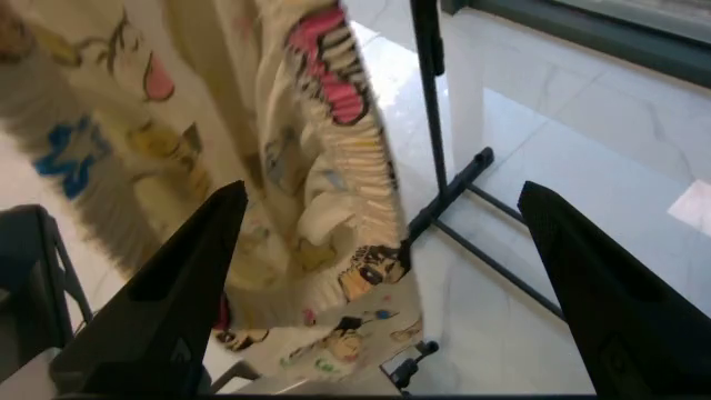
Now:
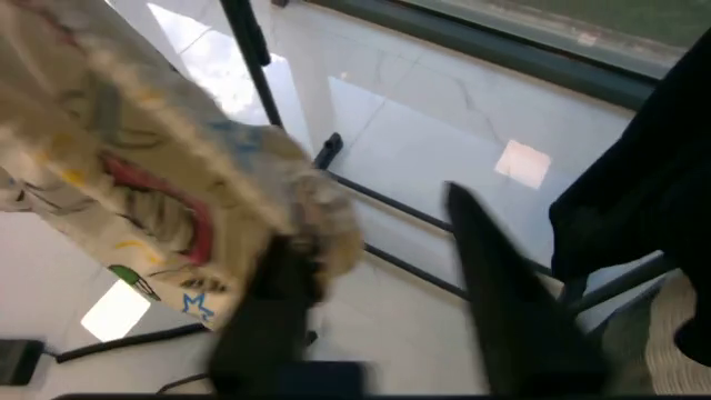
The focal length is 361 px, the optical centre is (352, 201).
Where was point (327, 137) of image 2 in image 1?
[478, 150]
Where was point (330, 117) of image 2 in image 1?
[484, 130]
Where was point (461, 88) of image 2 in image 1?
[650, 114]
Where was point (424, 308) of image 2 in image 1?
[559, 354]
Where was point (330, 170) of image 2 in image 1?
[475, 184]
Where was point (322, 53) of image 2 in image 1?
[485, 64]
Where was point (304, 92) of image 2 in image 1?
[461, 102]
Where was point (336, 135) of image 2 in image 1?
[488, 149]
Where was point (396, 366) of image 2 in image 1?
out of view
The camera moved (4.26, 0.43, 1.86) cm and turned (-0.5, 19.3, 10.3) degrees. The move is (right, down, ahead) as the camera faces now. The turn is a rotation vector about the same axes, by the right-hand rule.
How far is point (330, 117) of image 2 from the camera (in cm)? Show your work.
Same point in image 1: (484, 130)
Lens distortion: small
Without the rotation = (484, 130) rotated by (0.5, -19.3, -10.3) degrees = (344, 120)
Disparity in x = 344 - 330 = 14 px
Pixels from centre = 344 - 352 = -8 px
Depth = (focal length * move right - pixels from centre * move ahead) / disparity = (361 * 4.26 - (-8) * 1.86) / 14 = (1537.86 - (-14.88)) / 14 = 1552.74 / 14 = 110.9 cm
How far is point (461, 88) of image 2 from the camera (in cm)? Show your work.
Same point in image 1: (650, 114)
Lens distortion: small
Without the rotation = (650, 114) rotated by (0.5, -19.3, -10.3) degrees = (470, 93)
Disparity in x = 470 - 461 = 9 px, too small to triangulate
Depth: about 111.4 cm
